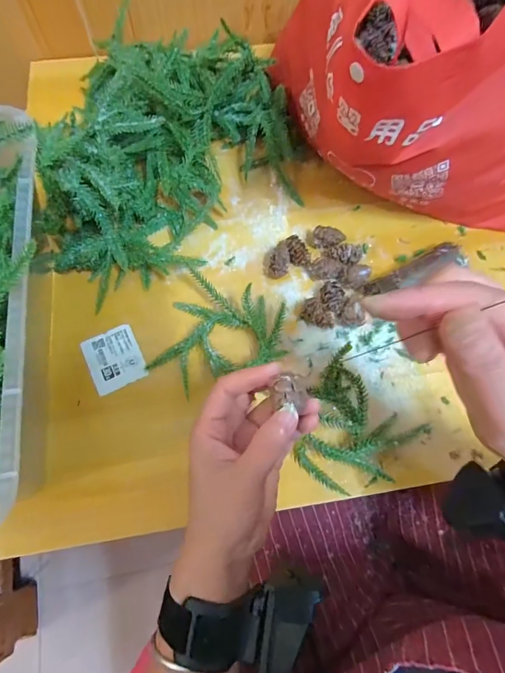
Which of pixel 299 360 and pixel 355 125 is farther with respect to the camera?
pixel 299 360

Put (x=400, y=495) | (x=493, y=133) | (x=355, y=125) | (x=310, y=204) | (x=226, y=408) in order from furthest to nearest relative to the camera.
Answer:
(x=310, y=204) > (x=400, y=495) > (x=493, y=133) > (x=355, y=125) > (x=226, y=408)

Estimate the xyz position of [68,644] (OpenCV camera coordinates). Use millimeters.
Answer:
(-352, 588, 724)

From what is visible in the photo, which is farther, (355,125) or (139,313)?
(139,313)

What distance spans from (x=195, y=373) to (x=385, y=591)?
26.8 cm

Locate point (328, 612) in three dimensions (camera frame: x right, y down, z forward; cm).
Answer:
(6.5, 23.6, 32.4)

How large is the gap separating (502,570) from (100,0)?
77.2 centimetres

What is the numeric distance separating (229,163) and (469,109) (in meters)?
0.253

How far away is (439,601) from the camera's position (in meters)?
0.340

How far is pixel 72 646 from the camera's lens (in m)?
0.726

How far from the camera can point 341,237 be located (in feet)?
1.313

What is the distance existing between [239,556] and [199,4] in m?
0.645

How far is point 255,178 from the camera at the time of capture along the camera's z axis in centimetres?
44.7

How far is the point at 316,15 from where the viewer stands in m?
0.350

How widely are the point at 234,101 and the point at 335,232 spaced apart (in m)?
0.197

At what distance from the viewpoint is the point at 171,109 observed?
1.246 feet

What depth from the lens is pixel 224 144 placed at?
18.40 inches

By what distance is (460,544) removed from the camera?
13.81 inches

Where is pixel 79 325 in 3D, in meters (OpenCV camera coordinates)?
(-0.170, -0.011, 0.373)

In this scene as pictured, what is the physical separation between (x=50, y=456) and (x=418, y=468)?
0.315 metres

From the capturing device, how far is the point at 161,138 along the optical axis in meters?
0.386

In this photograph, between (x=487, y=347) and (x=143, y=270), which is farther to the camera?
(x=143, y=270)

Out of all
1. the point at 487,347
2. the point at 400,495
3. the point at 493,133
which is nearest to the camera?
the point at 487,347
